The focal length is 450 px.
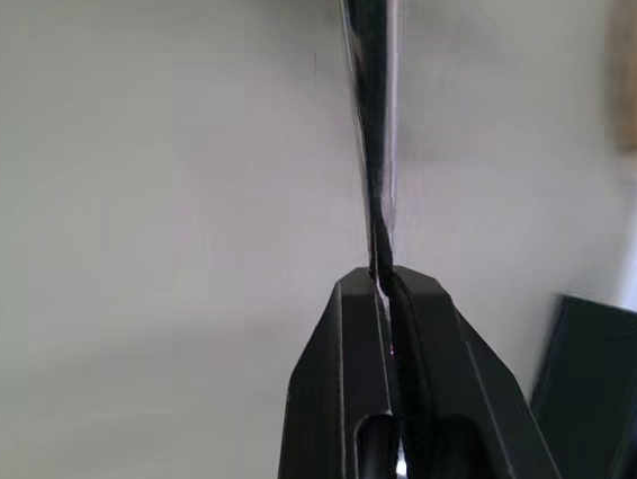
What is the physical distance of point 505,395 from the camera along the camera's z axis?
0.062 metres

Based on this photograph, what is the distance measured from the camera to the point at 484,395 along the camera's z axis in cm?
6.1

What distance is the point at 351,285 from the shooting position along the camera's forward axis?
0.083 metres

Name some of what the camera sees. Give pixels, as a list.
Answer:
- handle (367,117)

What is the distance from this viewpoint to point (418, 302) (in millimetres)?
74

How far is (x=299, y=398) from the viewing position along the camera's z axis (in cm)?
6.2

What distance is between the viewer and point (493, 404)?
0.197 feet

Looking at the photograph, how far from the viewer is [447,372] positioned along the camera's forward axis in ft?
0.206

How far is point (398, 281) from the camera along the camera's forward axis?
3.22 inches
